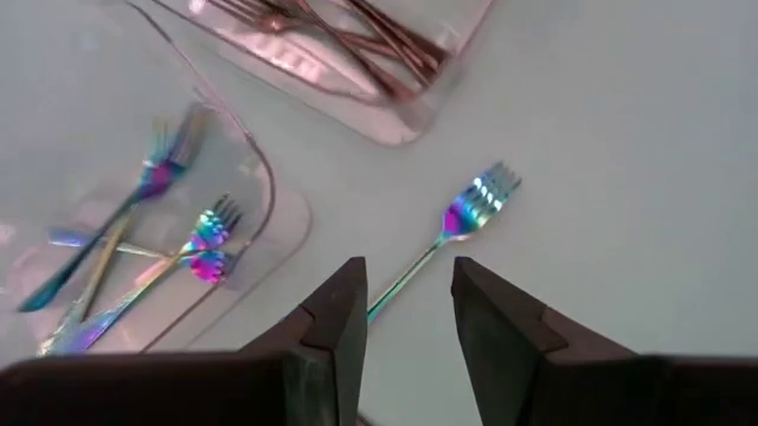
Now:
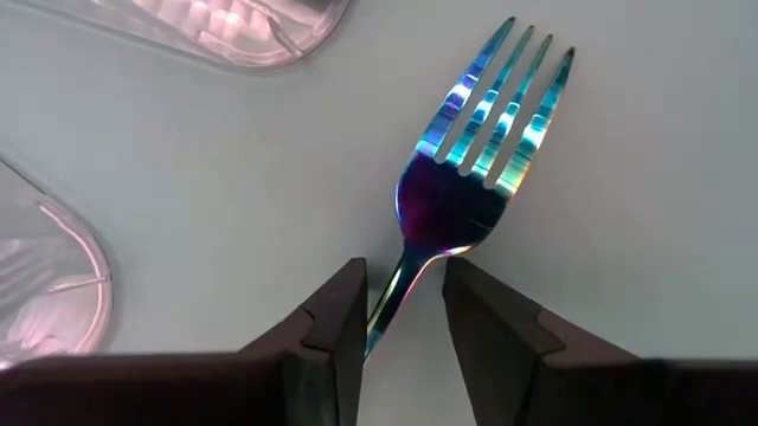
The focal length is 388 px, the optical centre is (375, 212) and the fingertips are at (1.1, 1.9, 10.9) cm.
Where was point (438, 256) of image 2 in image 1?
[451, 239]
